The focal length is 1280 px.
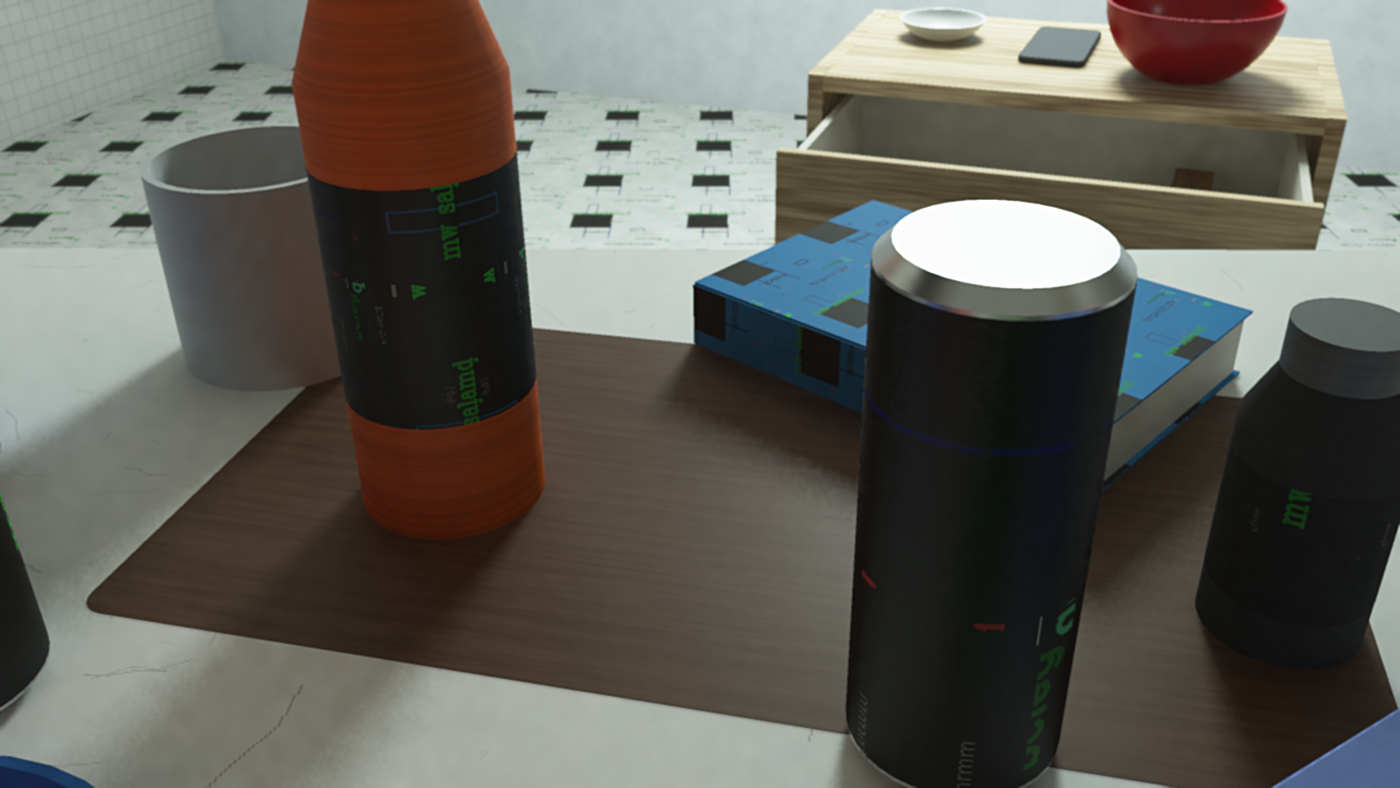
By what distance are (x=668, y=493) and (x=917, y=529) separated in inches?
6.38

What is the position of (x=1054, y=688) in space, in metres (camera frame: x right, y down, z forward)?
(0.081, 0.067, 0.292)

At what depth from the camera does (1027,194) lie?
1.16 metres

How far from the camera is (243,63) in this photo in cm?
396.4

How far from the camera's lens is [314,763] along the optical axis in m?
0.32

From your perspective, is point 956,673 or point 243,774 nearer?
point 956,673

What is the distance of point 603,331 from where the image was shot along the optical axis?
52.6 centimetres

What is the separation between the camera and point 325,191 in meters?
0.35

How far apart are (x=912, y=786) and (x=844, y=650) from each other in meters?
0.06

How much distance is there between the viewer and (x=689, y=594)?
37.4cm

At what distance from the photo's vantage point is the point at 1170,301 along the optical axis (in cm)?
48.1

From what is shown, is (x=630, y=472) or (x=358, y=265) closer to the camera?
(x=358, y=265)

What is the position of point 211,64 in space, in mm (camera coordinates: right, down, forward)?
(-1508, -1017, 3947)

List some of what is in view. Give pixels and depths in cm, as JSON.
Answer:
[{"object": "bottle", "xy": [1309, 492], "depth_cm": 31.8}, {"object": "mug", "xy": [242, 258], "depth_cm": 45.8}]

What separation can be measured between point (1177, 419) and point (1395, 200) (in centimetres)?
277.0

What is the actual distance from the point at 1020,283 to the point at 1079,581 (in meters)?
0.08

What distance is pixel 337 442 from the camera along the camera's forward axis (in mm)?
452

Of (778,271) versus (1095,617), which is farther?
(778,271)
